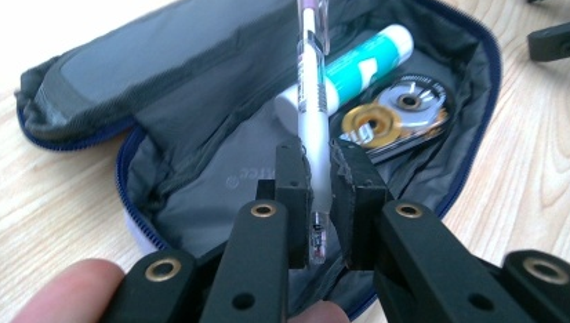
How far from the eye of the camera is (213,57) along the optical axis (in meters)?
0.14

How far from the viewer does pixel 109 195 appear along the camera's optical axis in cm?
15.4

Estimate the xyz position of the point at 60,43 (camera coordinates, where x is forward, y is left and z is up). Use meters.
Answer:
(0.200, 0.151, 0.079)

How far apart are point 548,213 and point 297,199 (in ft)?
0.58

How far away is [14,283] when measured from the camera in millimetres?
131

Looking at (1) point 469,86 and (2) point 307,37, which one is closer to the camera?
(2) point 307,37

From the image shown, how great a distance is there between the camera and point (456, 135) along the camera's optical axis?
0.16 m

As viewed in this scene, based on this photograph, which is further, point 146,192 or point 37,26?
point 37,26

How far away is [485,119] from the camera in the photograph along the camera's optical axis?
0.492 feet

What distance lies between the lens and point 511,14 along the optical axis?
26.1 centimetres

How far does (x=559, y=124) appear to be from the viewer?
0.668ft

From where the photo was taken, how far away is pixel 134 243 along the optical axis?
144 mm

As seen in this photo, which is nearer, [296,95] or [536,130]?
[296,95]

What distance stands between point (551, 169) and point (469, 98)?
0.238 feet

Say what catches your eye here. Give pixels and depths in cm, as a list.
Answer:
- gold hub (371, 126): 15.9 cm
- white pen (312, 104): 11.1 cm
- open dark pencil case (181, 83): 13.6 cm

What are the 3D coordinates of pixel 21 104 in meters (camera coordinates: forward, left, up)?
(0.147, 0.130, 0.028)

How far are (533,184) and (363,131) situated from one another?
0.12 meters

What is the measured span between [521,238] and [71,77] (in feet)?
0.83
